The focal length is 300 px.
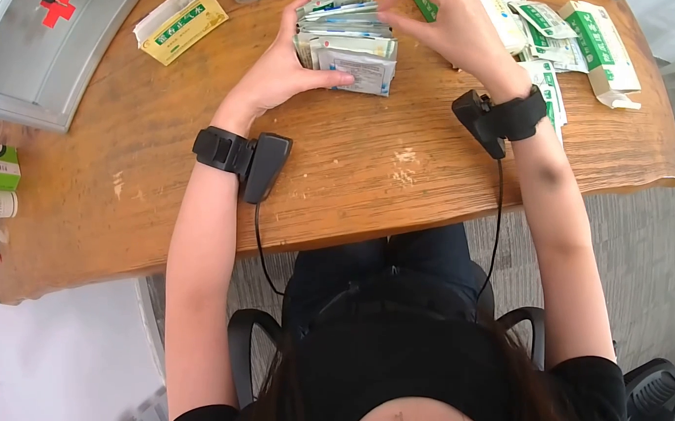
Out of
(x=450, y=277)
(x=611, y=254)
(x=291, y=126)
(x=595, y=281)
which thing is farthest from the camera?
(x=611, y=254)

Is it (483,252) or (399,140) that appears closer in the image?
(399,140)

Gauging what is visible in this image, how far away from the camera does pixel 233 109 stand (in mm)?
244

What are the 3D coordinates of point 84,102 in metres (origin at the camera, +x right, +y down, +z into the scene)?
(-0.408, -0.178, 0.333)

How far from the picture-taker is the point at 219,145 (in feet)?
0.803

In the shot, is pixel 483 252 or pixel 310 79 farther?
pixel 483 252

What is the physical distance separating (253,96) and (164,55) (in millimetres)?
185

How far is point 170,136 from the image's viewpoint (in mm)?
321

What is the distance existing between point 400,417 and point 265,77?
28.5cm

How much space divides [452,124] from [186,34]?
0.339 m

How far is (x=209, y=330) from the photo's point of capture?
249mm

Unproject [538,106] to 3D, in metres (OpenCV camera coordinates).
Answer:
(0.170, -0.088, 0.200)

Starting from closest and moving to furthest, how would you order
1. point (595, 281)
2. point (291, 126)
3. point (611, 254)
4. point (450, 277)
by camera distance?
1. point (595, 281)
2. point (291, 126)
3. point (450, 277)
4. point (611, 254)

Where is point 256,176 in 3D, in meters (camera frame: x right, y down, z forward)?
(-0.077, -0.033, 0.276)

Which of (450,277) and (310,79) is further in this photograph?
(450,277)

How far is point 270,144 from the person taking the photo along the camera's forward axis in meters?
0.269

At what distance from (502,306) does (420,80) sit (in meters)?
1.029

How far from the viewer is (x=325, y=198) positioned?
1.025ft

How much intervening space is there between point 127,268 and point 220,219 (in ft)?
0.653

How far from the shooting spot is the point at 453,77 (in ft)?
0.991

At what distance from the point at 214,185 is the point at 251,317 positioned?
30.9cm

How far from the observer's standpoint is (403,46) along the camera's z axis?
307 mm

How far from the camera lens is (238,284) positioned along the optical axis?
3.496 feet
